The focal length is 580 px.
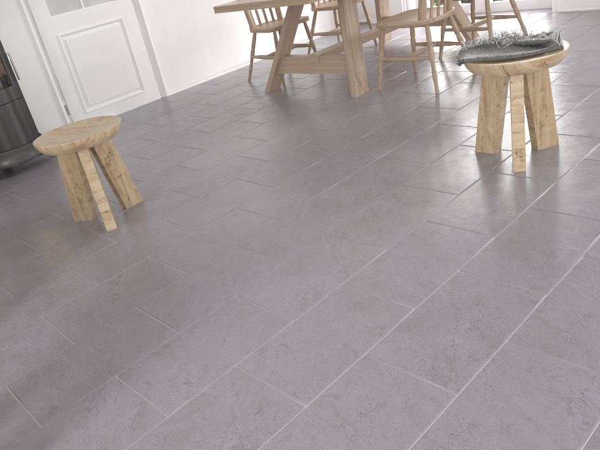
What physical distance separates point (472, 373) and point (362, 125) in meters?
2.27

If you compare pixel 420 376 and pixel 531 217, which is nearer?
pixel 420 376

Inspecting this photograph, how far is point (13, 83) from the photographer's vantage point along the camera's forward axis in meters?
4.04

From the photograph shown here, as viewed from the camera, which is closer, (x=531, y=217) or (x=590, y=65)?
(x=531, y=217)

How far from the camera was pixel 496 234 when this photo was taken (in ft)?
7.03

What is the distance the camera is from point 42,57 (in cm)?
465

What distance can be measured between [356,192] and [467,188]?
19.6 inches

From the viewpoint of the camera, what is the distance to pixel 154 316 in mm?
2093

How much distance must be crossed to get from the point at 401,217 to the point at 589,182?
759 mm

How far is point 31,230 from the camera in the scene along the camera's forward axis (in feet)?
10.1

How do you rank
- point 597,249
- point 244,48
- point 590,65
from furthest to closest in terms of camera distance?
point 244,48 > point 590,65 > point 597,249

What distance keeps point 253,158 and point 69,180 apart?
3.38 feet

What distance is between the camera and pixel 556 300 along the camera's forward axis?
1739 millimetres

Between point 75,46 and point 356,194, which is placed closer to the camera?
point 356,194

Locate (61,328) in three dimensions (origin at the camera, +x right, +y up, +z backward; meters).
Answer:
(-0.89, -0.39, -2.14)

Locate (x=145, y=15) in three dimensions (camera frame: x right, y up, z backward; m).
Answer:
(-1.38, 1.87, -5.20)

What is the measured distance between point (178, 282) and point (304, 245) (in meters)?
0.52

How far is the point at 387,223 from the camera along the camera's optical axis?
2.38 m

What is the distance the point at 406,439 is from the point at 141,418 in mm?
741

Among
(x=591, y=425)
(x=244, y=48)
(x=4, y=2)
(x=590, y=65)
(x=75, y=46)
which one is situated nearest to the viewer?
(x=591, y=425)

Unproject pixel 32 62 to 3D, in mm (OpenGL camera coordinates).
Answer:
(-2130, 1292, -4608)

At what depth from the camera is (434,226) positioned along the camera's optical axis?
2.28 meters

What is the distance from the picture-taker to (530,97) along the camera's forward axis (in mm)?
2610
